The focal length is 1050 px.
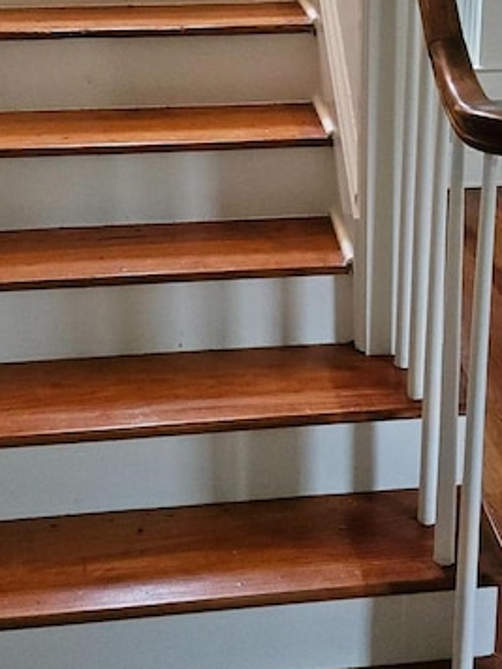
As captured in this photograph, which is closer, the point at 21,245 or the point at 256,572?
the point at 256,572

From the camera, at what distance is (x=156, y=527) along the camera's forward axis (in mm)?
1847

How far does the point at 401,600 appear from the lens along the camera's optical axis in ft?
5.62

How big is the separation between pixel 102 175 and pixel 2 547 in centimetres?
72

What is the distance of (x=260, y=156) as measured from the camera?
2081mm

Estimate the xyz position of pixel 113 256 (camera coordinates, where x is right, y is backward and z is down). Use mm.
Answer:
(-259, -1987, -150)

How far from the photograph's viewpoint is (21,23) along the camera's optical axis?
2163 mm

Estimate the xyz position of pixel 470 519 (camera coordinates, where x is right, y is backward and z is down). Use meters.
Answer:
(0.31, -1.53, 0.26)

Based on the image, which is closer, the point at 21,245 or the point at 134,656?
the point at 134,656

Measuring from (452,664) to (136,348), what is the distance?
77cm

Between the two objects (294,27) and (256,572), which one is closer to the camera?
(256,572)

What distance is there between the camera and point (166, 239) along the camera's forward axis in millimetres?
2052

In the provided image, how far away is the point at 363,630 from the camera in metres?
1.74

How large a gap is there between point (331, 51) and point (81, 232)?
0.62m

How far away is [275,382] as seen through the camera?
6.23 feet

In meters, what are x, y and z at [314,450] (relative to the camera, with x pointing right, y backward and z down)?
(0.11, -1.85, 0.19)

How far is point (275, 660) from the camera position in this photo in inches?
69.1

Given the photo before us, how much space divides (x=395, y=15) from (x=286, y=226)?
0.56m

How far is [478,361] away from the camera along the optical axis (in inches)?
57.1

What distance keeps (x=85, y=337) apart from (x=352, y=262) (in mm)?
518

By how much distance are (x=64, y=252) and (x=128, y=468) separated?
0.44 m
